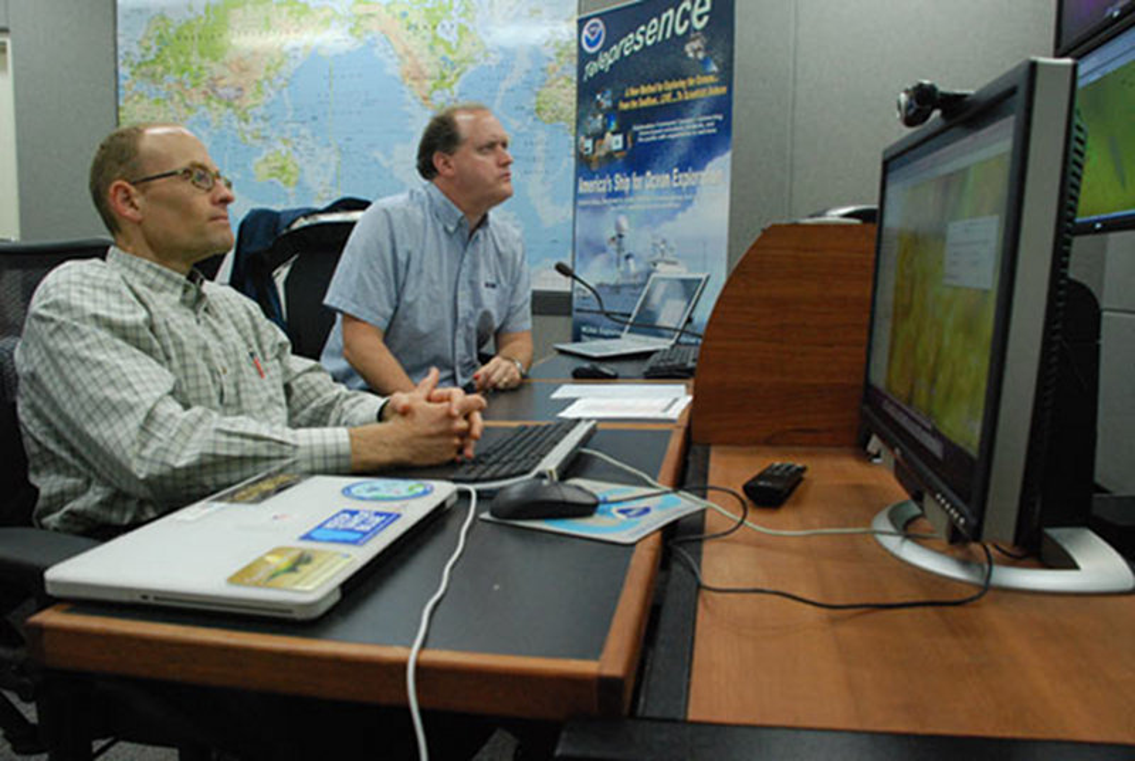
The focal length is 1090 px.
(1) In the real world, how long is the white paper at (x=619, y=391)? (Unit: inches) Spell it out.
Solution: ten inches
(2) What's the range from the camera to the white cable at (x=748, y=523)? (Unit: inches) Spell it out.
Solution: forty-seven inches
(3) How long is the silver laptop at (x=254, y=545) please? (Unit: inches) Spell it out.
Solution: fifteen inches
